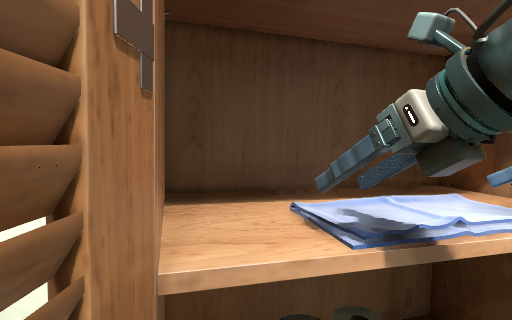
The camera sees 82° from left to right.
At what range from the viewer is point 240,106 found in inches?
23.27

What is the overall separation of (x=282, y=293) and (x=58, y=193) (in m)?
0.618

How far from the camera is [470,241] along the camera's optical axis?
318 mm

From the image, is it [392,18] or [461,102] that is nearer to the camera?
[461,102]

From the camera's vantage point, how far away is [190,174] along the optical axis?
1.878ft

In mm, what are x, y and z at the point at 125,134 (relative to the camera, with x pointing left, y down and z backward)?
(65, -13, -145)

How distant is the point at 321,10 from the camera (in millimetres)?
488

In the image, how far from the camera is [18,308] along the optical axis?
1.718 feet

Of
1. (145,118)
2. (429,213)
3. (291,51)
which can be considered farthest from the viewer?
(291,51)

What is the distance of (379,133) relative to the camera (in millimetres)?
250

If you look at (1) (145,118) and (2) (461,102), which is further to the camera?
(2) (461,102)

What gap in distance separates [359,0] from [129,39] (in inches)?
16.61

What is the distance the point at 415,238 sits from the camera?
30.9 cm

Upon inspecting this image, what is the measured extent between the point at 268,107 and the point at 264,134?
0.056 meters

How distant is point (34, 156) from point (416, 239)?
0.333 metres

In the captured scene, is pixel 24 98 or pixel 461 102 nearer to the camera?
pixel 24 98

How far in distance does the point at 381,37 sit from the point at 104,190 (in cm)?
63.7

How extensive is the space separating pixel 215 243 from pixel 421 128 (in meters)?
0.211

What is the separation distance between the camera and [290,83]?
2.027 ft

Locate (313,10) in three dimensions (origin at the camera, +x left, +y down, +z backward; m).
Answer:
(-0.096, -0.249, -0.488)

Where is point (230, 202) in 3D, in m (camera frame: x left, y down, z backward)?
(0.043, 0.071, -0.492)

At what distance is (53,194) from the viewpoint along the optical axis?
0.358 ft

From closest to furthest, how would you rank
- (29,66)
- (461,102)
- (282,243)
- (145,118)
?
(29,66)
(145,118)
(461,102)
(282,243)
